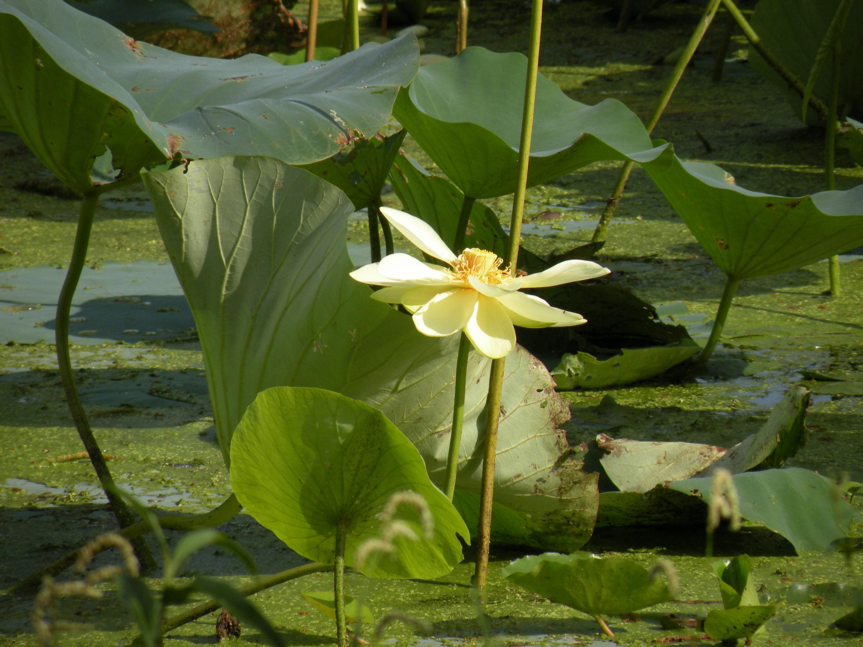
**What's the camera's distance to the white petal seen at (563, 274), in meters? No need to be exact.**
Roughly 1.02 m from the viewpoint.

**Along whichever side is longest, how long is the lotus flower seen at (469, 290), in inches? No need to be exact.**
Looks like 7 in.

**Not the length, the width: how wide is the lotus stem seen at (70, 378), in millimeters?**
roughly 10 mm

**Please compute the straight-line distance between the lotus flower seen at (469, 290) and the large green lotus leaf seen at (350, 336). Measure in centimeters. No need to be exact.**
That's roughly 16 cm.

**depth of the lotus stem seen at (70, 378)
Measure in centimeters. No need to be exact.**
126 cm from the camera.

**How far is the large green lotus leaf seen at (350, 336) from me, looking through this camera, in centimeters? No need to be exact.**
I'd say 112 cm.

